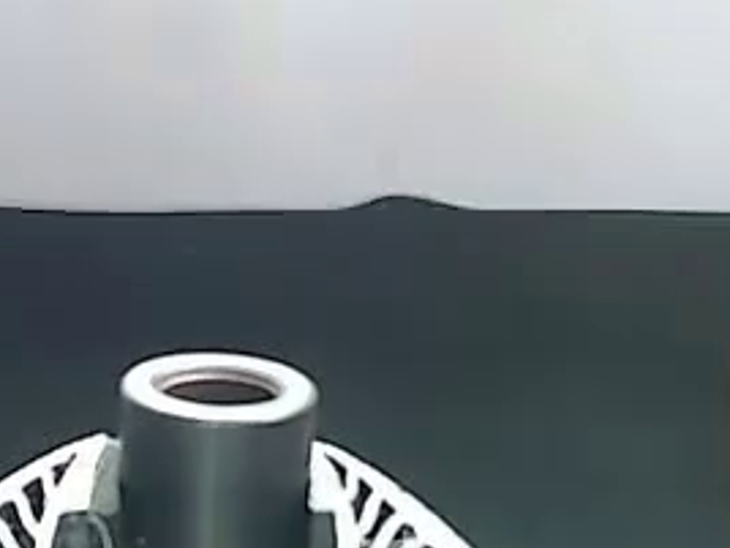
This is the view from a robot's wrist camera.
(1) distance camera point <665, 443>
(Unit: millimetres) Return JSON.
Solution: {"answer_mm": 485}
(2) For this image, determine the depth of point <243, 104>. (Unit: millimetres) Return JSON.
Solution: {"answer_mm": 607}
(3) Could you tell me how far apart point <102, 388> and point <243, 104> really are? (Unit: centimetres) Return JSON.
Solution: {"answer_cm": 15.6}
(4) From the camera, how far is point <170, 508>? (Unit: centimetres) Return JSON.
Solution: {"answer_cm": 12.1}
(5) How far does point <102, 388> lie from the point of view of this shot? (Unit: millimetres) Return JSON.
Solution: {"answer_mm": 597}
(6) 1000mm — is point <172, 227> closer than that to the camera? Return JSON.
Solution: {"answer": true}
